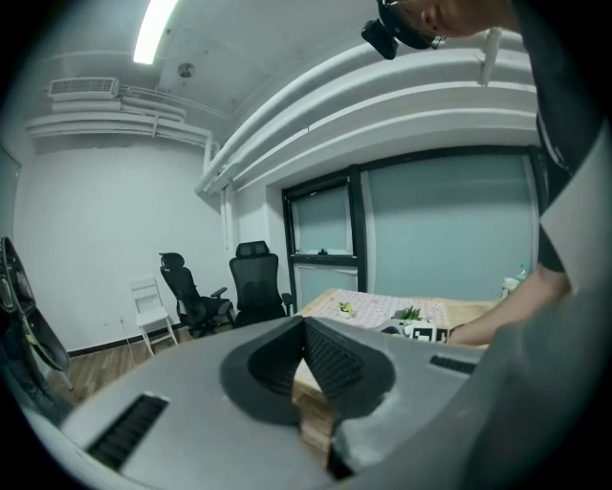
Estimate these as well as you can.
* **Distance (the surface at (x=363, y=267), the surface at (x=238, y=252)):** 1.24 m
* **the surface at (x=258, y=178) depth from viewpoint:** 1.64 m
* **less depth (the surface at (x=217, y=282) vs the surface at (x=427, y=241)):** the surface at (x=427, y=241)
